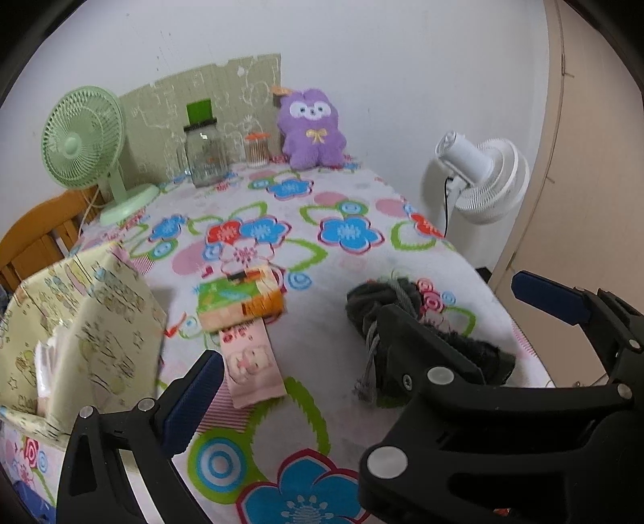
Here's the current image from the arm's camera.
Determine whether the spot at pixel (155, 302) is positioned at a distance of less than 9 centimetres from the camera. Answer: No
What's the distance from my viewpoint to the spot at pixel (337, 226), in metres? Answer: 0.318 metres.
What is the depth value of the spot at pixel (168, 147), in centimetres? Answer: About 47.2 centimetres from the camera.
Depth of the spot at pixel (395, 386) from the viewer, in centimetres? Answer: About 15.1 centimetres from the camera.
